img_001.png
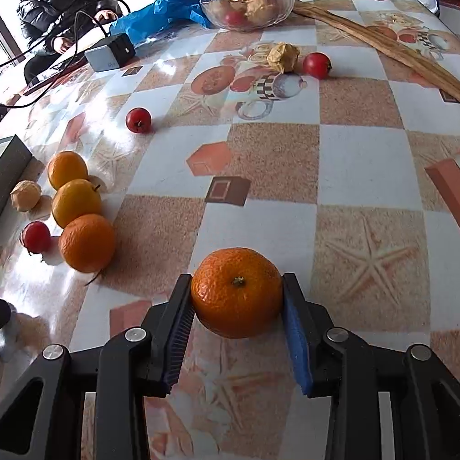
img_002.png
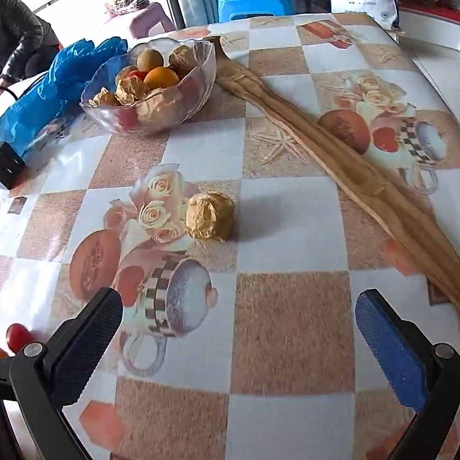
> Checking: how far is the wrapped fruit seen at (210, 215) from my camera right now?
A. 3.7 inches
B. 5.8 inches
B
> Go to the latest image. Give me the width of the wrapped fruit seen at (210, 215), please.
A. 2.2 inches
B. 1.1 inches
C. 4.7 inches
B
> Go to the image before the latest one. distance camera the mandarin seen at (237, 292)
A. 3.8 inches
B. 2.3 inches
A
